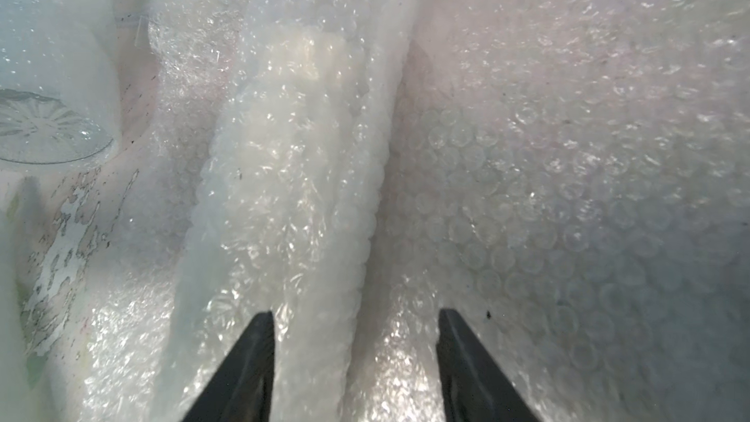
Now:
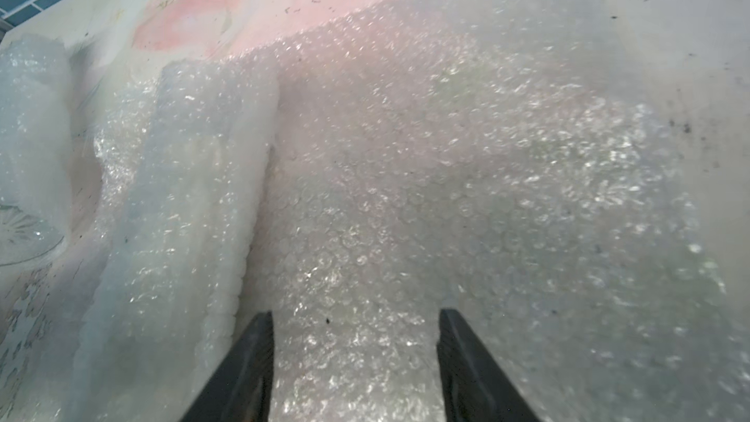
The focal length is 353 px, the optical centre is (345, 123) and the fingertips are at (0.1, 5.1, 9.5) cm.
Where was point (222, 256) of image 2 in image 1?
[349, 210]
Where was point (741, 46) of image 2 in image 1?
out of view
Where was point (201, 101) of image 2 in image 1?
out of view
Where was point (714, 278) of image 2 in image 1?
out of view
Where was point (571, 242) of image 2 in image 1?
out of view
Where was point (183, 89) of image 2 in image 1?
out of view
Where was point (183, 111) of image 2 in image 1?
out of view
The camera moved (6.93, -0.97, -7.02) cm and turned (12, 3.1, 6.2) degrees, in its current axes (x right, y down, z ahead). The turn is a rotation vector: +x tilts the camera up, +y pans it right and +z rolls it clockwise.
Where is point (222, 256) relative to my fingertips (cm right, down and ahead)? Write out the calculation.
In image 1: (349, 210)
Lens distortion: small
Corrected for the turn = (349, 210) rotated by (-12, -3.1, -6.2) degrees = (344, 294)
Shift in x = 344 - 222 = 122 px
Pixels from centre = 344 - 345 = -1 px
Depth = (focal length × move right - pixels from centre × move ahead) / shift = (353 × 6.93 - (-1) × (-7.02)) / 122 = (2446.29 - 7.02) / 122 = 2439.27 / 122 = 20.0 cm
Right of the camera ≈ -7.0 cm
Down from the camera ≈ 7.0 cm
Offset = (right, down, depth) - fingertips = (-7.0, 7.0, 20.0) - (0.1, 5.1, 9.5) = (-7.1, 1.9, 10.5) cm
Would closing now pinch that exact spot? no
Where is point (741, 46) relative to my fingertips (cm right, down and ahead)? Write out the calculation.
In image 1: out of view, so can't triangulate
Depth by eye ≈ 17.4 cm
Right of the camera ≈ 19.6 cm
Down from the camera ≈ -3.6 cm
Offset = (right, down, depth) - fingertips = (19.6, -3.6, 17.4) - (0.1, 5.1, 9.5) = (19.5, -8.7, 7.9) cm
Would closing now pinch that exact spot? no
